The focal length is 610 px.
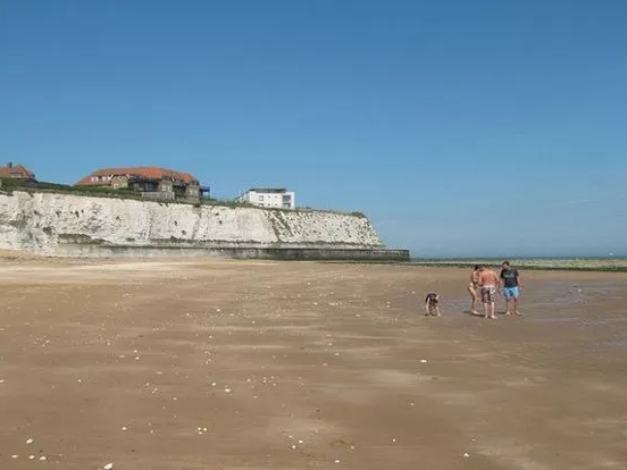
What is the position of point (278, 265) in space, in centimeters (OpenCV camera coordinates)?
(-311, 270, 5473)

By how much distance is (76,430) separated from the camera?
590 cm

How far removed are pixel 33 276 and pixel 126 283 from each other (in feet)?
16.8

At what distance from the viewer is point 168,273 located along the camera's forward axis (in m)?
34.4

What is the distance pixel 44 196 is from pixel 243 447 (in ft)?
215

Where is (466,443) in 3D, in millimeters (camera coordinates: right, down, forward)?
(1451, 1981, 5842)

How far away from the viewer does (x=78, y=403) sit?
22.5 feet

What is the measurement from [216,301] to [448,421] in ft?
44.5

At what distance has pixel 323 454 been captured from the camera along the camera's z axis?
5.45 m

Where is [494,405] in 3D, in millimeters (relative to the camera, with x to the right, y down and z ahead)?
(2108, 1991, 7164)

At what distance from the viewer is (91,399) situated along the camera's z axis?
7068 mm

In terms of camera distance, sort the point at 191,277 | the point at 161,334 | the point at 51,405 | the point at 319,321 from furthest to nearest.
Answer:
the point at 191,277 > the point at 319,321 > the point at 161,334 > the point at 51,405

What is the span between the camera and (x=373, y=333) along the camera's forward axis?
13.1 meters

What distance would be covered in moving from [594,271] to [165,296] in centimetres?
3960

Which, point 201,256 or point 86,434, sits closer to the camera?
point 86,434

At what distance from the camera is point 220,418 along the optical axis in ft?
21.1

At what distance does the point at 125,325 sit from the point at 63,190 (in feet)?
199

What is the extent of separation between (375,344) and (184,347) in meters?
3.55

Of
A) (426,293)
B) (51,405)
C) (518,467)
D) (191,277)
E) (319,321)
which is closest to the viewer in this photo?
(518,467)

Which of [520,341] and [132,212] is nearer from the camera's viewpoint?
[520,341]

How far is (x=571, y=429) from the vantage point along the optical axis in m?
6.27

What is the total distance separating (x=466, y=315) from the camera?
57.9ft

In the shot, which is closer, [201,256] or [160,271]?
[160,271]
